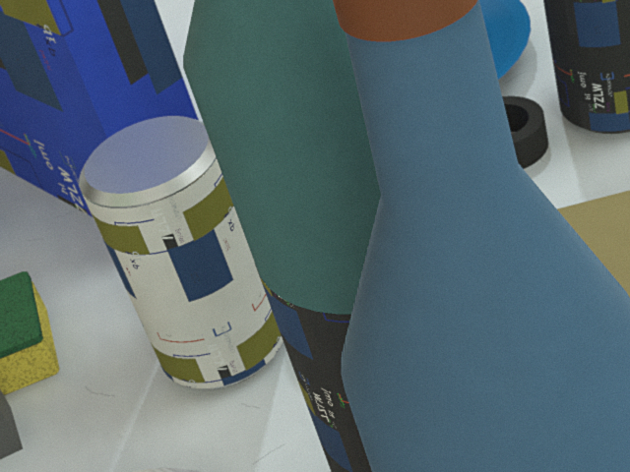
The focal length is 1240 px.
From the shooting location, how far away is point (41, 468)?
23.21 inches

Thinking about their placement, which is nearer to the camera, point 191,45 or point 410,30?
point 410,30

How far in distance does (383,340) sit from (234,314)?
0.29m

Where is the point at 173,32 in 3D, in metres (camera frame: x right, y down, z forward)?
(-0.104, -0.150, 0.914)

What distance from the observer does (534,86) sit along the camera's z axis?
739 millimetres

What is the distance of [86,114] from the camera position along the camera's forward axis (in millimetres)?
657

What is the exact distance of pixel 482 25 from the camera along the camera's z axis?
0.26 meters

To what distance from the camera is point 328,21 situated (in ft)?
1.08

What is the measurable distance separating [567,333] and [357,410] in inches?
2.23

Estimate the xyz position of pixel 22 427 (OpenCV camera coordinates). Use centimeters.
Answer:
(-14.6, 9.5, 61.6)

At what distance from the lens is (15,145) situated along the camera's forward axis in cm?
77.3

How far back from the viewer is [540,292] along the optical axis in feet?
0.91

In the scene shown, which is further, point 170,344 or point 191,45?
point 170,344

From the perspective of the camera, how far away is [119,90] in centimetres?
65.0

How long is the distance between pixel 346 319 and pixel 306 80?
0.09 m

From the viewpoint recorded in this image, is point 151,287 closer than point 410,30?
No

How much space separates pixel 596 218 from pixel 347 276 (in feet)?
0.76
